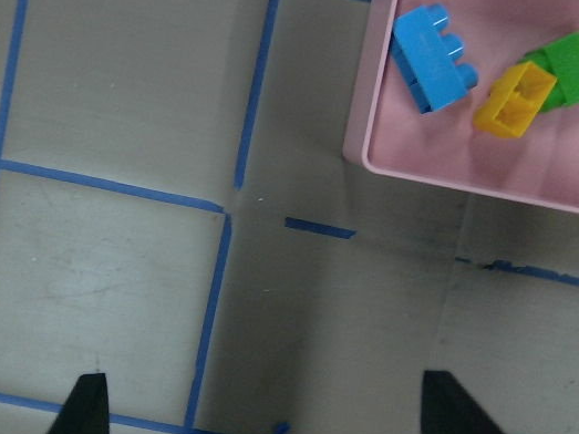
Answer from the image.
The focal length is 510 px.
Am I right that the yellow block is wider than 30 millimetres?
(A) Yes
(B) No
A
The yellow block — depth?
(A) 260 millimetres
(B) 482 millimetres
B
